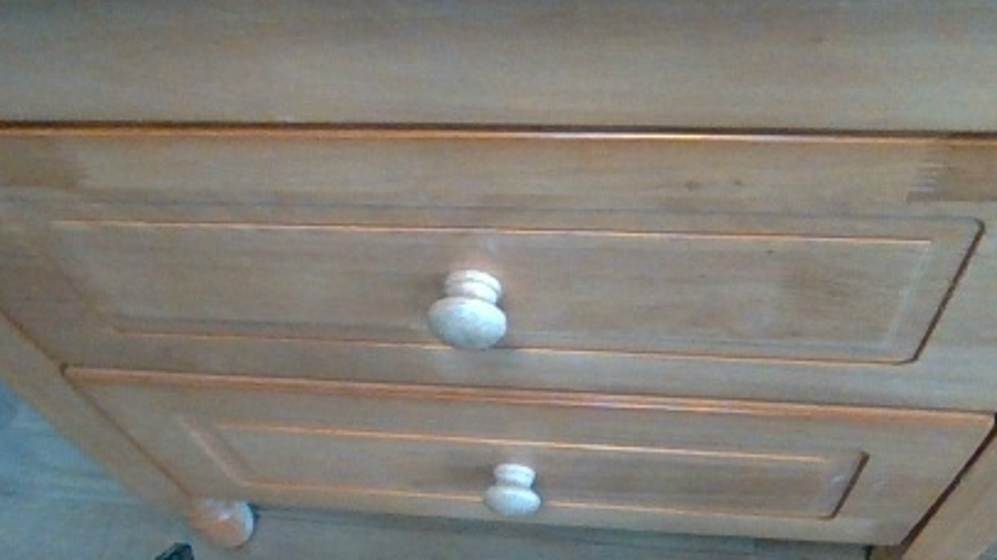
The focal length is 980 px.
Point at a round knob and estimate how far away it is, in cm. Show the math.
Pixel: (465, 320)
Endpoints: (430, 310), (502, 310)
Apparent size = 502 − 430 = 72 px
Actual size ≈ 2.2 cm
Distance = focal length × actual size / apparent size = 980 × 2.2 / 72 = 29.9 cm
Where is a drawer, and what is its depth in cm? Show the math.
Pixel: (777, 472)
Endpoints: (133, 438), (952, 480)
Apparent size = √((952 − 133)² + (480 − 438)²) = 820 px
Actual size ≈ 35.7 cm
Distance = focal length × actual size / apparent size = 980 × 35.7 / 820 = 42.7 cm
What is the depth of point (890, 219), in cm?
25.3
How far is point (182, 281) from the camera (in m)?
0.32
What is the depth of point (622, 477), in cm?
42.8
